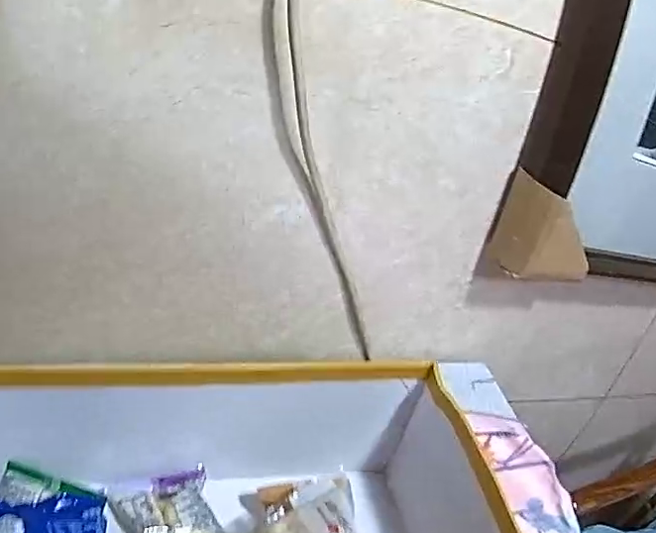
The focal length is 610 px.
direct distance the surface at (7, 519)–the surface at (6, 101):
0.27 m.
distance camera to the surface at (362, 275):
0.52 m.
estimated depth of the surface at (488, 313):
0.60 m.
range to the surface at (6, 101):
0.35 m.
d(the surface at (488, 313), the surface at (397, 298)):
0.11 m.
